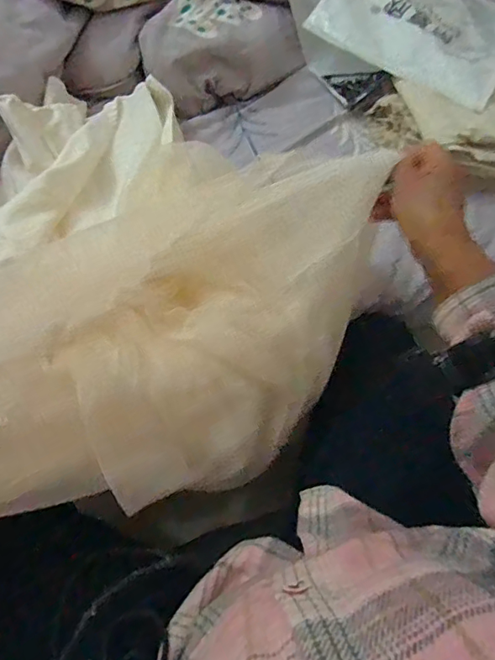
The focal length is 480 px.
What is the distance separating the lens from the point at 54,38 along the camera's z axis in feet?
2.064

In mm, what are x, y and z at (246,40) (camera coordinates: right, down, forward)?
(-2, -407, 658)

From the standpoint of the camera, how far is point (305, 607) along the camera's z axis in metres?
0.270

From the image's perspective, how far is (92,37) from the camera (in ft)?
2.142

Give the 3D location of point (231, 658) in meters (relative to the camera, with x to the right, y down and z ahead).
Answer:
(-0.009, 0.173, 0.260)

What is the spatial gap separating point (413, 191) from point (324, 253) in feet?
0.337

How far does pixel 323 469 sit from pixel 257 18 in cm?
63.2

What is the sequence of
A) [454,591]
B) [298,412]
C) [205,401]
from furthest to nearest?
[298,412], [205,401], [454,591]

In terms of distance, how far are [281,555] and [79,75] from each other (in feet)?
2.204

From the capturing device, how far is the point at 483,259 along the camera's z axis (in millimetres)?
407

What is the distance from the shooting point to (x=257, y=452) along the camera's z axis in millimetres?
535

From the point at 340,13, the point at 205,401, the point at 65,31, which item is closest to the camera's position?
the point at 205,401

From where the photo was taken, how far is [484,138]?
0.630 m

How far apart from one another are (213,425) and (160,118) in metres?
0.453

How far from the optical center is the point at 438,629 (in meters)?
0.232

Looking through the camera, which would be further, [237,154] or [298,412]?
[237,154]

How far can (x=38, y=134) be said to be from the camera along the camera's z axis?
59.4 cm

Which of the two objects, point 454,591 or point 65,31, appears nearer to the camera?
point 454,591

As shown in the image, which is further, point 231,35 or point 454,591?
point 231,35

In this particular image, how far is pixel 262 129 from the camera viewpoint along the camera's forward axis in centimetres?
71.8

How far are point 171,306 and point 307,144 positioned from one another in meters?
0.336

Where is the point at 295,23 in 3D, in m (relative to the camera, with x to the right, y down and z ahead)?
(0.073, -0.471, 0.720)

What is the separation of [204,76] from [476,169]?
40.7 cm
